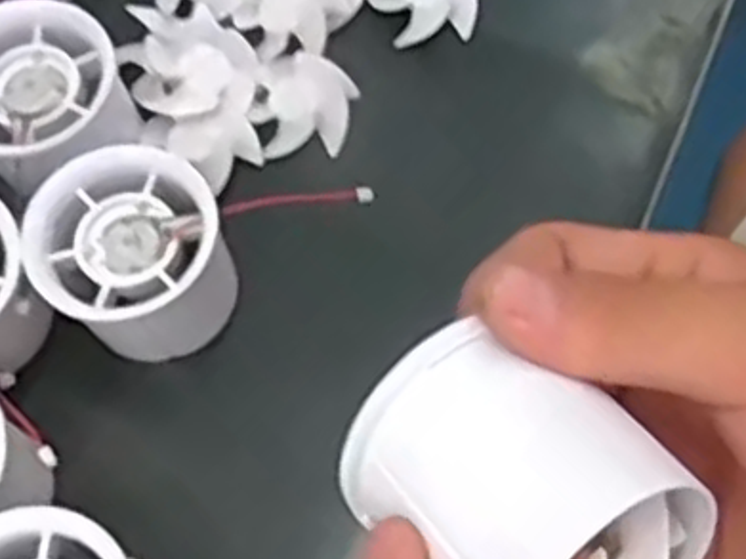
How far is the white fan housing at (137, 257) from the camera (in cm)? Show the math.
Edge pixels: (131, 144), (131, 361)
Actual size ≈ 7.0 cm
Apparent size = 361 - 144 = 217 px
Focal length ≈ 1120 px
Distance = focal length × actual size / apparent size = 1120 × 7.0 / 217 = 36.1 cm
